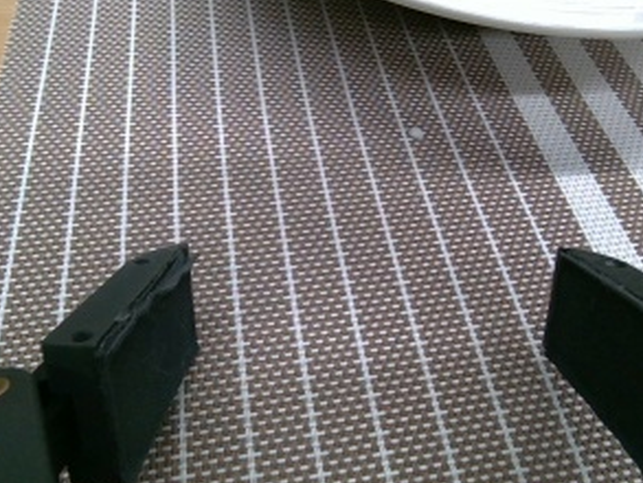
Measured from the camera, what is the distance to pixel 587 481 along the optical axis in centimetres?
9.1

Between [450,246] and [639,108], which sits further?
[639,108]

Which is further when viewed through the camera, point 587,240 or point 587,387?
point 587,240

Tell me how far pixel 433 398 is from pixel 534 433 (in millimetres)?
21

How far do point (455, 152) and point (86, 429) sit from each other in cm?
11.0

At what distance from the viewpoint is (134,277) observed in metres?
0.08

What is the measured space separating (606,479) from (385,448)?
0.04 metres

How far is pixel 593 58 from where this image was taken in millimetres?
155

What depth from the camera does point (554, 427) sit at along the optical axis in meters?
0.10

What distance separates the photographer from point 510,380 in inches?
3.96

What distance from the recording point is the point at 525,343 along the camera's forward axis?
0.344 ft

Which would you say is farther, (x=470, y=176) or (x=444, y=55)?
(x=444, y=55)

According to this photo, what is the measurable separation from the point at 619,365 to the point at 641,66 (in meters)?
0.13

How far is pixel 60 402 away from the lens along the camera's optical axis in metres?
0.06

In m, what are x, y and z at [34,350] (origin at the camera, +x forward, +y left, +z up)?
(0.101, 0.061, -0.023)

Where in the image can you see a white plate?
(565,5)

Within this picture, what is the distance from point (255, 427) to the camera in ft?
0.31

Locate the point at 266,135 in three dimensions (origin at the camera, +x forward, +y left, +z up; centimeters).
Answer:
(13.4, 1.5, 3.0)
